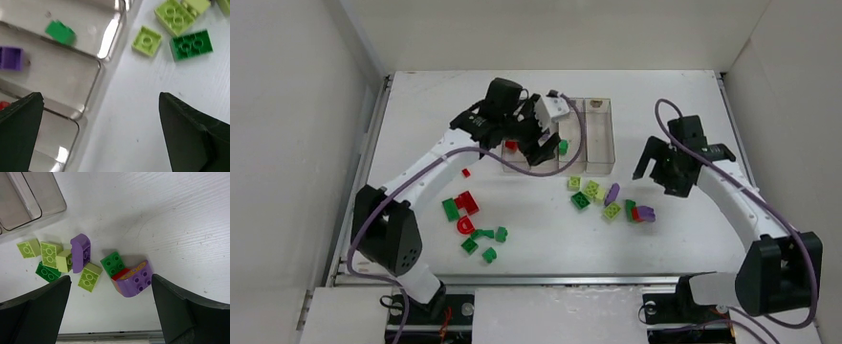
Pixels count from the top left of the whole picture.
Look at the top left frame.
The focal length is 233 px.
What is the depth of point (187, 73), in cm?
32.3
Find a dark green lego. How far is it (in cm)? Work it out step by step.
Location: (60, 33)
Opposite edges: (48, 24), (76, 42)
Span in pixels = sqrt((76 - 48)^2 + (42 - 24)^2) = 33 px
Actual span: about 4.6 cm
Distance = focal length * actual span / span in pixels = 233 * 4.6 / 33 = 32.5 cm
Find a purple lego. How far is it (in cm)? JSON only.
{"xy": [0, 57], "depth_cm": 31.0}
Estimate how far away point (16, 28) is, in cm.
34.4
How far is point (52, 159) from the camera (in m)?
0.334
